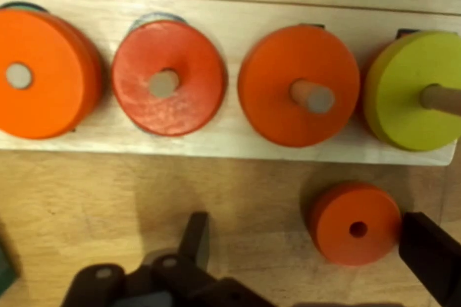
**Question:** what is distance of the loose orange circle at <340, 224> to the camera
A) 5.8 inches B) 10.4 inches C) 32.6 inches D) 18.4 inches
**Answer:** A

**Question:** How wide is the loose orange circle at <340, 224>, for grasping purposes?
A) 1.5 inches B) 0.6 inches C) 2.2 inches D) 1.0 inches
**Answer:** A

